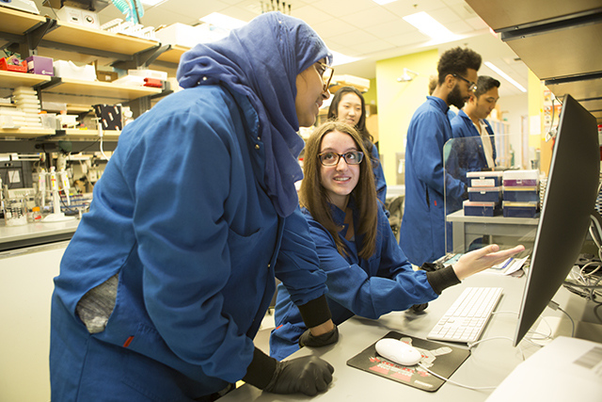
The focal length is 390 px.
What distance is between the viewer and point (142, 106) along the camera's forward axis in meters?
3.93

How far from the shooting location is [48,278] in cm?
233

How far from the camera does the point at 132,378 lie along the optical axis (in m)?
0.71

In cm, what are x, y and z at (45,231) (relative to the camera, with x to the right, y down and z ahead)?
(-163, 19, 249)

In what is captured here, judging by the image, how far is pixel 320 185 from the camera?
4.64ft

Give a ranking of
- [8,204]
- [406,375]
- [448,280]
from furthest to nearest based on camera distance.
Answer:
[8,204] → [448,280] → [406,375]

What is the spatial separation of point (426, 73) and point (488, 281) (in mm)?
6595

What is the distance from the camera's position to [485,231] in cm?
196

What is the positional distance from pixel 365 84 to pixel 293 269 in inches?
187

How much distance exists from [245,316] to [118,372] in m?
0.25

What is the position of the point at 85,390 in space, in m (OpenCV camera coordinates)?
(-0.38, 0.33, 0.69)

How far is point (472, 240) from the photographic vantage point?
2.01 m

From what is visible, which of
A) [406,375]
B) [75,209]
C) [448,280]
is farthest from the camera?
[75,209]

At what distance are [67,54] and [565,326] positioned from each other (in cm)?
419

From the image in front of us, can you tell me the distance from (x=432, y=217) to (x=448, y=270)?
4.34 ft

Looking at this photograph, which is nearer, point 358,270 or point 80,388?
point 80,388

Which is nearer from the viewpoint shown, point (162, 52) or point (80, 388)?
point (80, 388)

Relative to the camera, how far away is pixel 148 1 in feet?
15.9

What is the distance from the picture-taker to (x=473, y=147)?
7.28ft

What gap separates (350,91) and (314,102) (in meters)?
1.92

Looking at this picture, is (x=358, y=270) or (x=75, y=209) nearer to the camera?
(x=358, y=270)

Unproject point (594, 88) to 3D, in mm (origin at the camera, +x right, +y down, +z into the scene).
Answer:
(985, -376, 1313)

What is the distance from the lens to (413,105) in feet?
24.5
